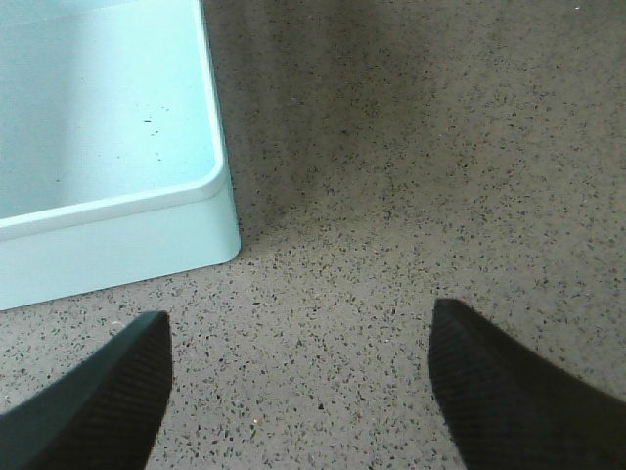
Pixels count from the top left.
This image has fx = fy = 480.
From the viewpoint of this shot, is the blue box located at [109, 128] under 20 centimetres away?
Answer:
No.
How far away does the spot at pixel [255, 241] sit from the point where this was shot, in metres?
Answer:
Somewhere near 0.329 metres.
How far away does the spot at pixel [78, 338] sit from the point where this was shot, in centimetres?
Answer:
The camera is 29.9 centimetres from the spot at pixel [78, 338].
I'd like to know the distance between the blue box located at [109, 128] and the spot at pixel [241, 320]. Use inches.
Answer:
It's about 7.8 inches.
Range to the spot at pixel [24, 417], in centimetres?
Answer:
Roughly 7.1 centimetres from the viewpoint.
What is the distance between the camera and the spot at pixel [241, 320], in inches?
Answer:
It's roughly 11.8 inches from the lens.
